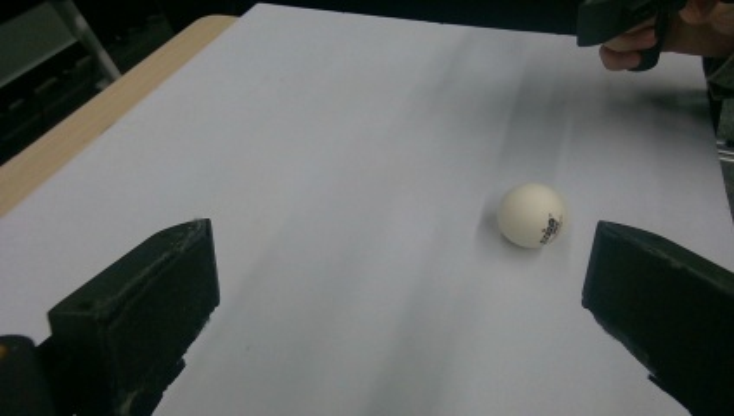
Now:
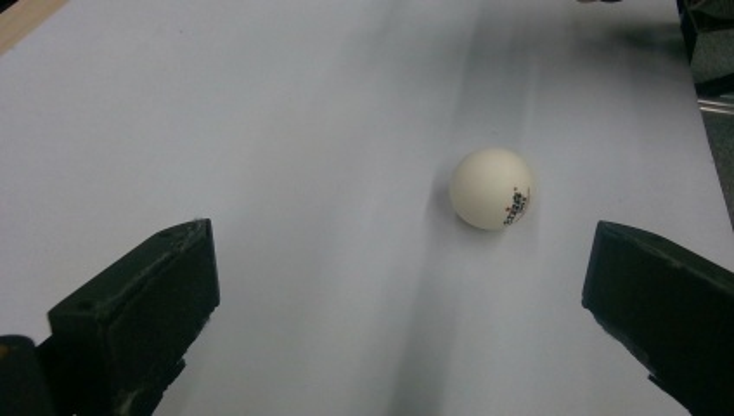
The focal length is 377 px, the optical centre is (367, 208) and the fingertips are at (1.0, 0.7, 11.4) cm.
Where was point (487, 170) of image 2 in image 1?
[527, 198]
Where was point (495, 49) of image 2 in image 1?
[537, 106]
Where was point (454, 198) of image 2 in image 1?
[500, 222]
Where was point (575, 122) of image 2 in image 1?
[604, 167]
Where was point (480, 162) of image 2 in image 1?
[522, 192]
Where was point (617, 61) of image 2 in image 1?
[643, 120]
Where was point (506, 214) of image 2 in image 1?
[542, 234]
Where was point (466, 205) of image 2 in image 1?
[510, 227]
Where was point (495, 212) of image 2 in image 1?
[533, 232]
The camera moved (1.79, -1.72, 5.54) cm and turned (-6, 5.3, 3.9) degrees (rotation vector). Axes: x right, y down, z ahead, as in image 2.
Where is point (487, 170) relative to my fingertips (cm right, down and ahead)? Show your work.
Match in image 1: (527, 198)
Lens distortion: small
Corrected for the turn = (527, 198) rotated by (6, -5.3, -3.9) degrees = (486, 150)
Disparity in y = 150 - 170 = -20 px
Pixels from centre = 150 - 208 = -58 px
Depth = (focal length * move down - pixels from centre * move ahead) / disparity = (377 * (-1.72) - (-58) * 5.54) / (-20) = (-648.44 - (-321.32)) / (-20) = -327.12 / (-20) = 16.4 cm
Right of the camera = (x - centre x) * depth / focal length = (487 - 367) * 16.4 / 377 = 5.2 cm
Down from the camera = (y - centre y) * depth / focal length = (170 - 208) * 16.4 / 377 = -1.7 cm
Offset = (right, down, depth) - fingertips = (5.2, -1.7, 16.4) - (1.0, 0.7, 11.4) = (4.2, -2.4, 5.0) cm
Is that point where the fingertips would close? no
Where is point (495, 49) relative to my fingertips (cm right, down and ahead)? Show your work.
Match in image 1: (537, 106)
Lens distortion: small
Corrected for the turn = (537, 106) rotated by (6, -5.3, -3.9) degrees = (493, 56)
Disparity in y = 56 - 49 = 7 px, too small to triangulate
Estimated depth ≈ 27.6 cm
Right of the camera = (x - centre x) * depth / focal length = (495 - 367) * 27.6 / 377 = 9.4 cm
Down from the camera = (y - centre y) * depth / focal length = (49 - 208) * 27.6 / 377 = -11.6 cm
Offset = (right, down, depth) - fingertips = (9.4, -11.6, 27.6) - (1.0, 0.7, 11.4) = (8.4, -12.3, 16.2) cm
Is that point where the fingertips would close? no
